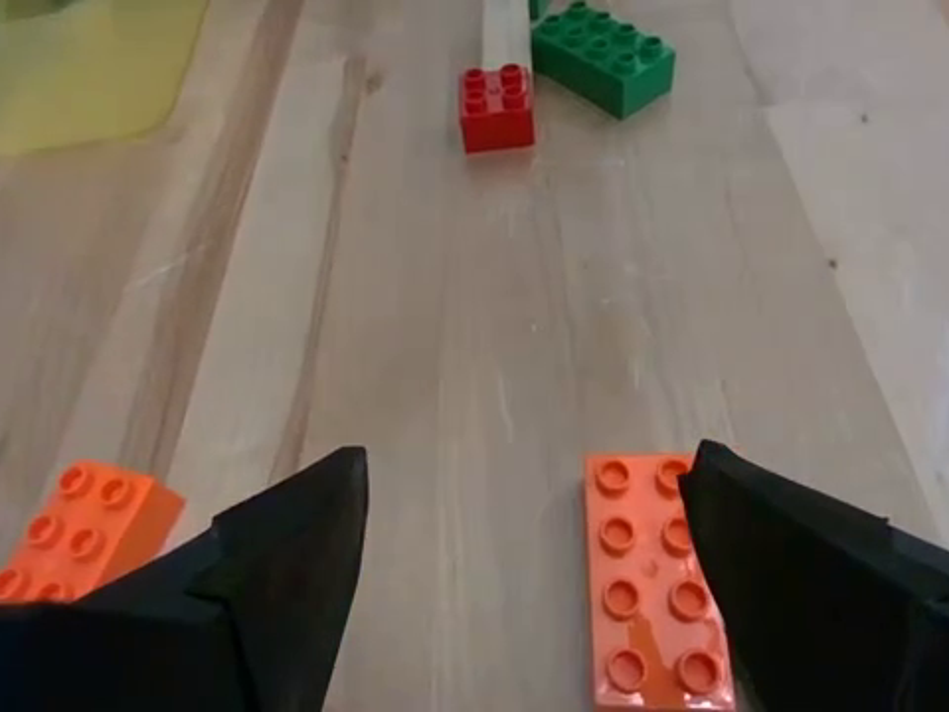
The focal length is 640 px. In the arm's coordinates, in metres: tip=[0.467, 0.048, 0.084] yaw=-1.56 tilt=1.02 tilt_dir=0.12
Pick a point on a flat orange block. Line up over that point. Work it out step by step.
Flat orange block: at (655, 582)
Spot straight below the gripper: (560, 610)
Offset right in the picture: about 0.025 m
Offset up in the picture: about 0.001 m
Picture right, in the arm's axes = (cos(yaw), sin(yaw)) = (cos(-1.56), sin(-1.56)) = (0.011, -1.000)
Picture up, in the arm's axes = (-sin(yaw), cos(yaw)) = (1.000, 0.011)
Move = offset right * picture right + offset up * picture up = 0.025 * (0.011, -1.000) + 0.001 * (1.000, 0.011) = (0.001, -0.025) m
New position = tip + move = (0.467, 0.048) + (0.001, -0.025) = (0.468, 0.023) m
Length of the move = sqrt(0.001^2 + (-0.025)^2) = 0.025 m
Lined up already (within 0.02 m)? 0.025 >= 0.02, so no
